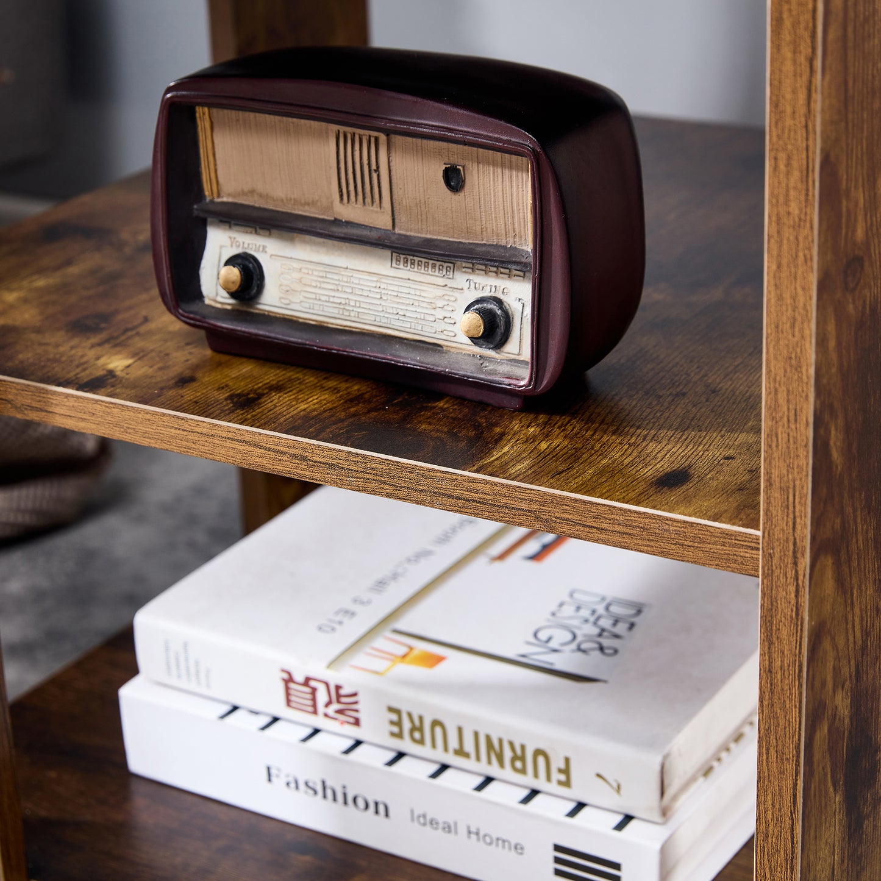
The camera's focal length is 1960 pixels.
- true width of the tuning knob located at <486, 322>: 22mm
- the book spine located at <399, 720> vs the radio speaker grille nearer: The radio speaker grille
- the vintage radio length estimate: 210mm
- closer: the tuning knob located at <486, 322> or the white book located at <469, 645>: The tuning knob
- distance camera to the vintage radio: 844mm
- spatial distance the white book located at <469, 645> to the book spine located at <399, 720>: 60mm
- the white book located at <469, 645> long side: 320mm
